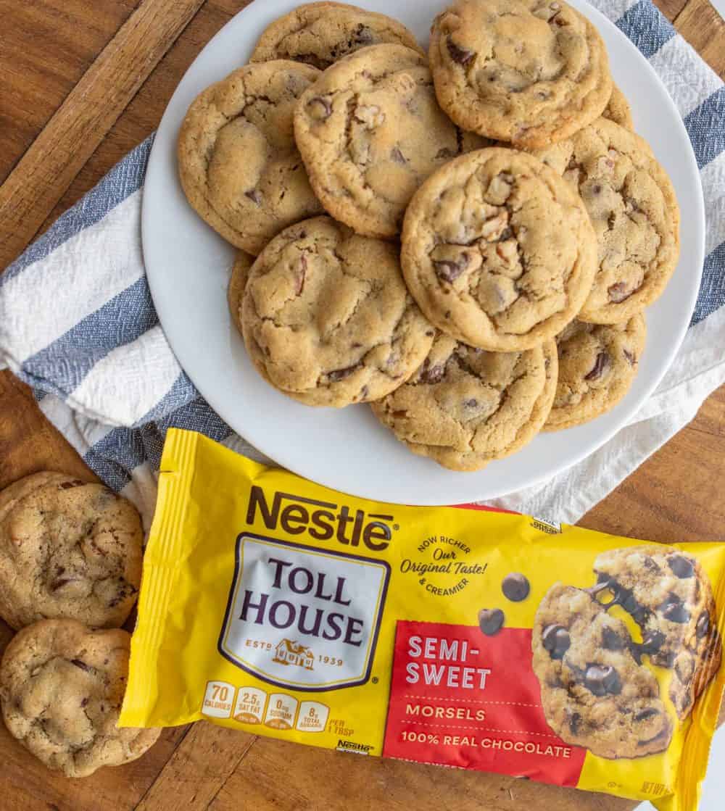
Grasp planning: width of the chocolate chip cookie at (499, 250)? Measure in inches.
3.0 in

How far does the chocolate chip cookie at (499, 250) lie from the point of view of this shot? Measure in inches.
17.5 in

